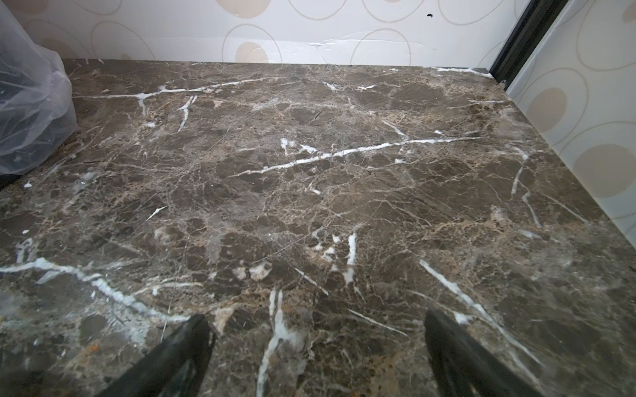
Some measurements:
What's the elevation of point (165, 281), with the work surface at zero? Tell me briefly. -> Its height is 0 millimeters.
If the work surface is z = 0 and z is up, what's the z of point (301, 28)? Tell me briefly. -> It's 29 millimeters up.
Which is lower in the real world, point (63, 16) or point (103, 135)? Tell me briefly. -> It's point (103, 135).
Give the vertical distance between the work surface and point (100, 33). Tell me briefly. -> Its height is 25 millimeters.
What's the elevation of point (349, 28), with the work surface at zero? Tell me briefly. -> Its height is 31 millimeters.
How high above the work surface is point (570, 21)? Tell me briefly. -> It's 63 millimeters up.
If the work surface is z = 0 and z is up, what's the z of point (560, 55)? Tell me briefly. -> It's 32 millimeters up.
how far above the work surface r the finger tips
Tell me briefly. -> The tips are 61 millimeters up.
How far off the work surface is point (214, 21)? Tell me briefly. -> It's 36 millimeters up.
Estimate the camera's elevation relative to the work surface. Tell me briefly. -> It's 168 millimeters up.
